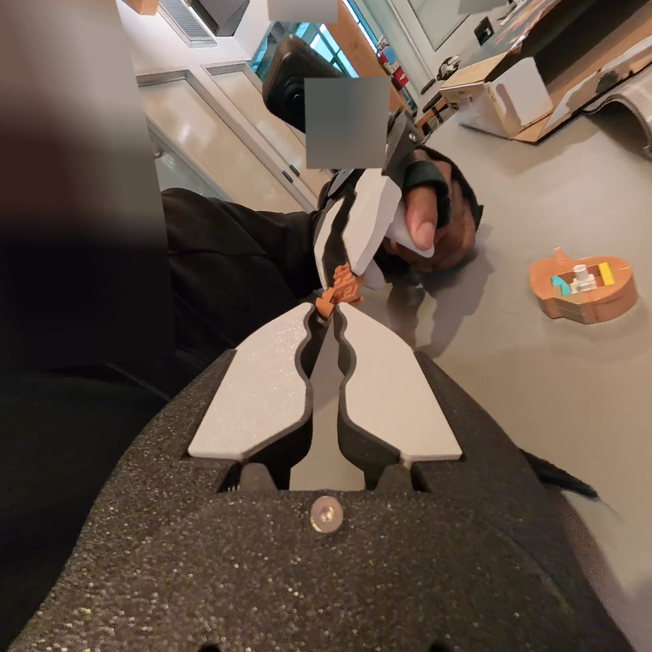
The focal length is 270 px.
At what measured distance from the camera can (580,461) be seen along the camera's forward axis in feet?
0.358

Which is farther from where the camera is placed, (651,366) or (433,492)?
(651,366)

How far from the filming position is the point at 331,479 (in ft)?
0.641

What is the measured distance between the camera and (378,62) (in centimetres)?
230.5

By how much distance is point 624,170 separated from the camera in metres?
0.185

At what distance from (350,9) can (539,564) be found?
6770mm

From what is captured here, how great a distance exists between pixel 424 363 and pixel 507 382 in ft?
0.300

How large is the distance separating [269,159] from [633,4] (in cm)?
335.3

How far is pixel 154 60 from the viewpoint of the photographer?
244.2 cm

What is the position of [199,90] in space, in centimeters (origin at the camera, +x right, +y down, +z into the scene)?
(-129.7, -241.2, 279.7)

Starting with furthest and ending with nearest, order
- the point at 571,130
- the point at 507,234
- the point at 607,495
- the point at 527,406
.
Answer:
1. the point at 571,130
2. the point at 507,234
3. the point at 527,406
4. the point at 607,495

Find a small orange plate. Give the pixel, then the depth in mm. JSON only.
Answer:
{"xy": [324, 306], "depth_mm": 140}

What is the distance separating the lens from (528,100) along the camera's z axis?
29.8 centimetres

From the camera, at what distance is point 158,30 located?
260.8 centimetres

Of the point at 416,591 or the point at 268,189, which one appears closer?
the point at 416,591

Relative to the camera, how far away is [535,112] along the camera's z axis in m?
0.304

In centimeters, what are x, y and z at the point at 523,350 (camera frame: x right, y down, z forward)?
(11.2, 1.4, 15.5)

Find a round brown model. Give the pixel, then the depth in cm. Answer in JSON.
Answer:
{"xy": [584, 289], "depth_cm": 13.8}

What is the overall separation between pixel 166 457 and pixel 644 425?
161mm
